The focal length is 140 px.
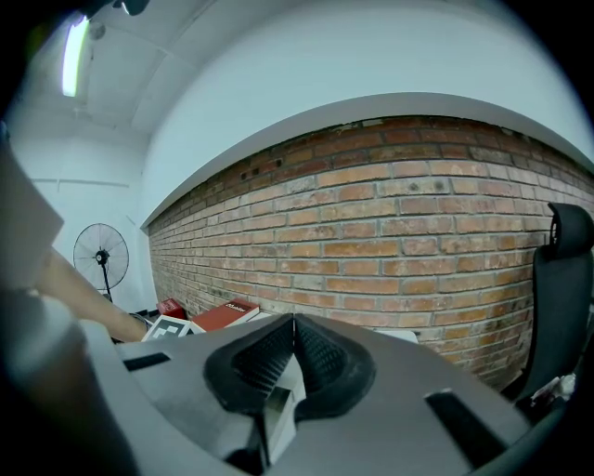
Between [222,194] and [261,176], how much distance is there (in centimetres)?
26.6

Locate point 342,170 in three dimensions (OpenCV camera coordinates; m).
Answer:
(0.146, -0.220, 0.411)

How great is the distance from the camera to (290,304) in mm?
508

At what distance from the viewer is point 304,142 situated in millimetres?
459

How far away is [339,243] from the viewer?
0.427m

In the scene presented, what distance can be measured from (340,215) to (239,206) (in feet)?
1.448

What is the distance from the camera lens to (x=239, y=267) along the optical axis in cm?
61.6

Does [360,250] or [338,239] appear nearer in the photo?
[360,250]

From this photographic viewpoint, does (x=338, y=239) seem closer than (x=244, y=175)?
Yes

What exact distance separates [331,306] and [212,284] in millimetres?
681

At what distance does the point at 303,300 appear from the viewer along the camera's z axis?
48.6 cm

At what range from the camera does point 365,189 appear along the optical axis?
0.386m

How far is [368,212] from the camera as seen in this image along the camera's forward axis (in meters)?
0.385

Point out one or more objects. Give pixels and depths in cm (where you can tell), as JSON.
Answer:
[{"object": "standing fan", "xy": [99, 255]}, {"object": "brick wall", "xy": [418, 243], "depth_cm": 32.6}]

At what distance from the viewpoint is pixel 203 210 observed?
74.2cm

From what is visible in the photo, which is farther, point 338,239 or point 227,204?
point 227,204

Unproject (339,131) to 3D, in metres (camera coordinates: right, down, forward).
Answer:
(0.145, -0.371, 0.403)

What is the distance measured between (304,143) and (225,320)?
710 mm
